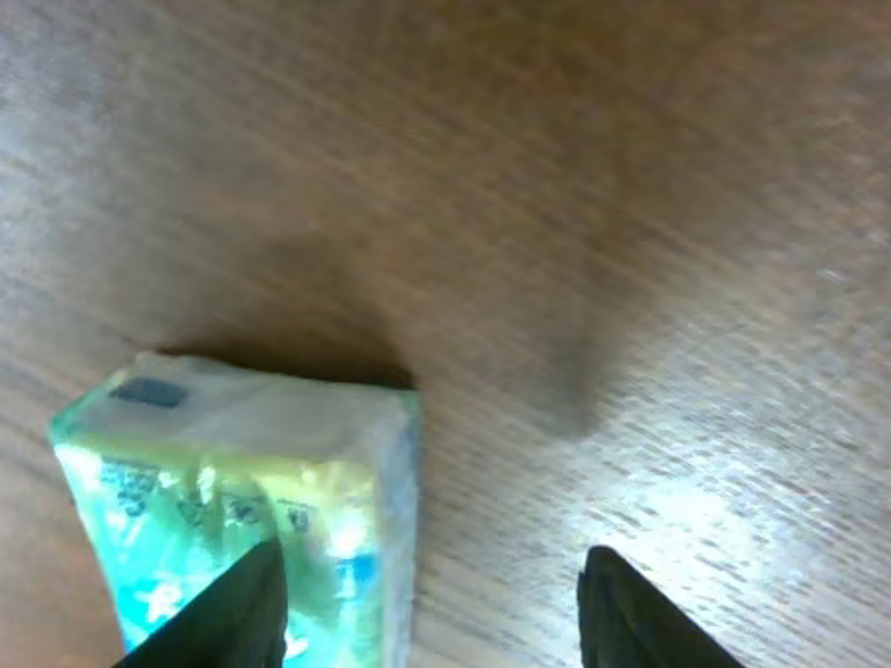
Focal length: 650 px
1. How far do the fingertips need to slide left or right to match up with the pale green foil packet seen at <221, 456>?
Left: 29 millimeters.
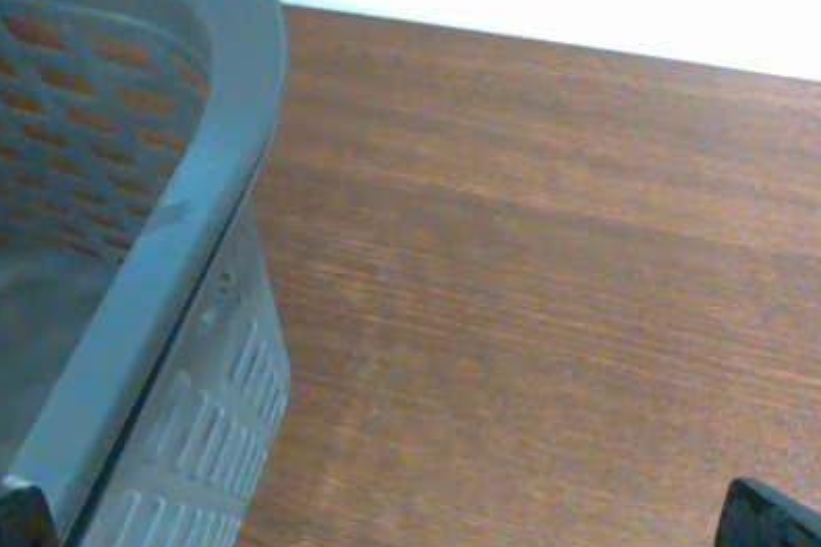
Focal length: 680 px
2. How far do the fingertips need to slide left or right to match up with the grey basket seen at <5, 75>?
Left: 159 millimeters.
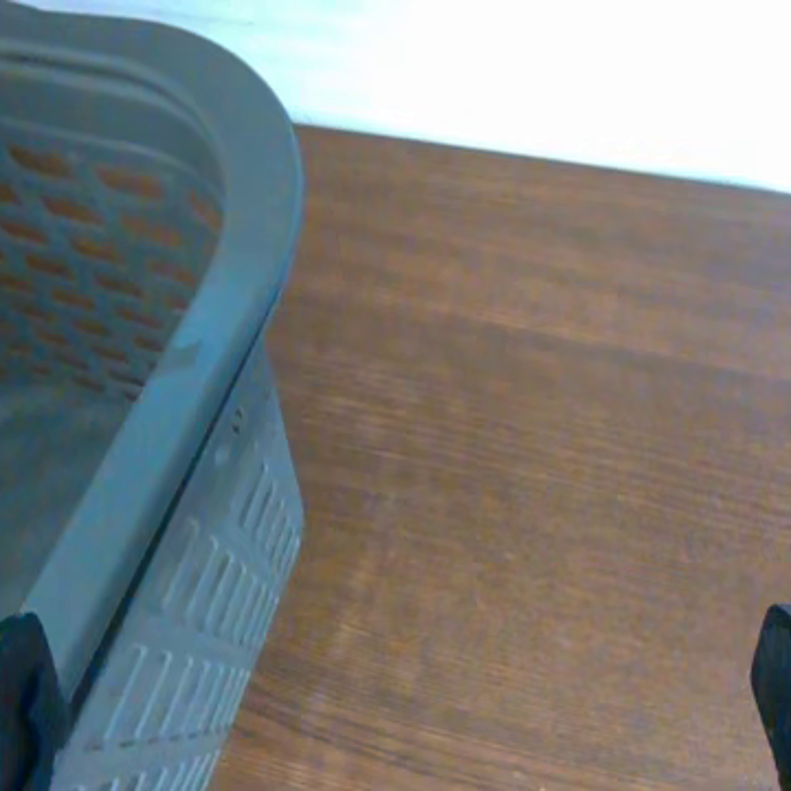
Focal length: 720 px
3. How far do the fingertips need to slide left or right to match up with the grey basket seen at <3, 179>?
Left: 151 millimeters.
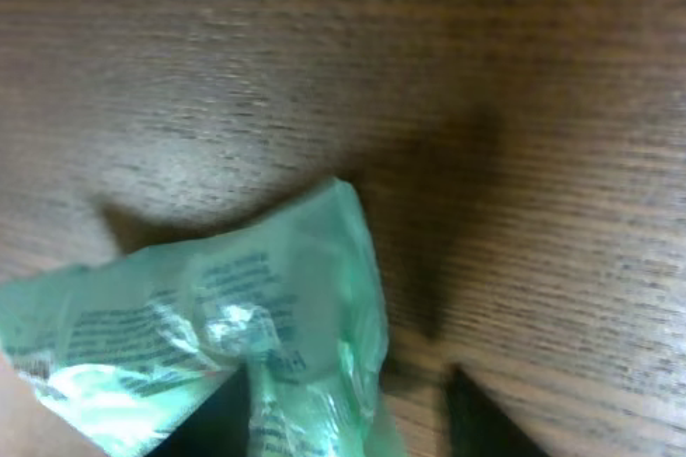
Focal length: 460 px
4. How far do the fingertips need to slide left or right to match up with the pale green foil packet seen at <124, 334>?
Left: 49 millimeters.
